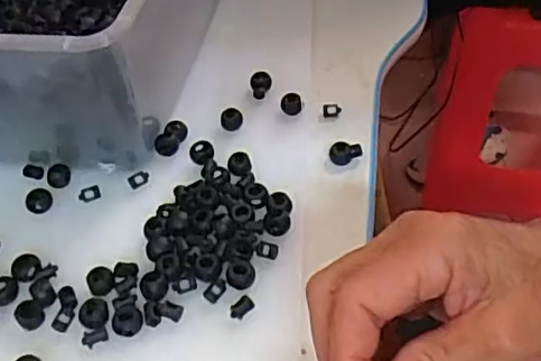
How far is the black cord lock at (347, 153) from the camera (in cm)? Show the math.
Edge pixels: (328, 153), (362, 153)
True size ≈ 2.5 cm
Size in pixels = 362 - 328 = 34 px
Focal length ≈ 630 px
Distance = focal length · true size / size in pixels = 630 · 2.5 / 34 = 46.3 cm
